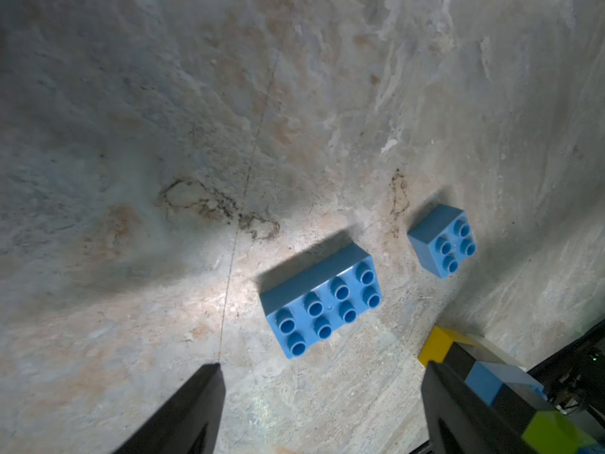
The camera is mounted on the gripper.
After turning the image a quarter turn clockwise, would the long blue brick seen at (x=321, y=300) sit below or above the square blue brick seen at (x=442, y=239)?
above
Does moving the square blue brick seen at (x=442, y=239) a short way to the left in the image take it farther from the long blue brick seen at (x=321, y=300)?
no
